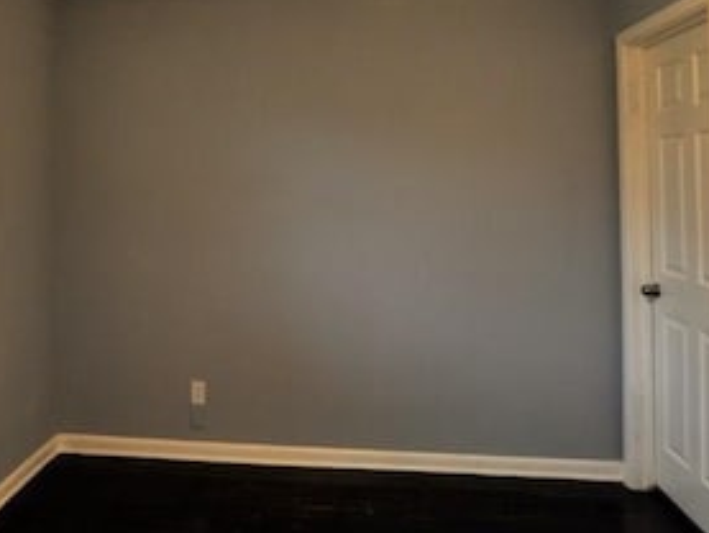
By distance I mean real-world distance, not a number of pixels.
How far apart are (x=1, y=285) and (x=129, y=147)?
3.09ft

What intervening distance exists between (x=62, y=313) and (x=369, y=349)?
5.17ft

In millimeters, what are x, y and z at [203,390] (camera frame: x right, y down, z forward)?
(-785, 611, 3405)

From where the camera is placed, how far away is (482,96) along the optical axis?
329cm

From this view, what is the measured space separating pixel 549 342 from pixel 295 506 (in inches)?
55.3

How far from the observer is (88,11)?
311cm

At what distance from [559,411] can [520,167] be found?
115 centimetres

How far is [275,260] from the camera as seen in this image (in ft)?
11.0

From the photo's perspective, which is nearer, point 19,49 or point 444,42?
point 19,49

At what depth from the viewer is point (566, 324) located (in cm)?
345

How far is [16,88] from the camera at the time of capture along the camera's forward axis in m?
2.76

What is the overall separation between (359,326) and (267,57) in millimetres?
1409

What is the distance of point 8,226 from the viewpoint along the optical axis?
9.12 feet

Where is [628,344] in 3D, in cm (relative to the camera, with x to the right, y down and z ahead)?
(118, 31, 337)

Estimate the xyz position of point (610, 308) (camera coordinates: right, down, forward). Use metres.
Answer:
(1.15, 0.16, 3.45)

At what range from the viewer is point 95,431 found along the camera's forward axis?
3.40 m

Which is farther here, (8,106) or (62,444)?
(62,444)

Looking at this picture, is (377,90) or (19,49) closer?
(19,49)

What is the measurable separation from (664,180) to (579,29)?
805 millimetres

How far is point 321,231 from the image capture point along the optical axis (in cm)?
334

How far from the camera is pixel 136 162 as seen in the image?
3.24m
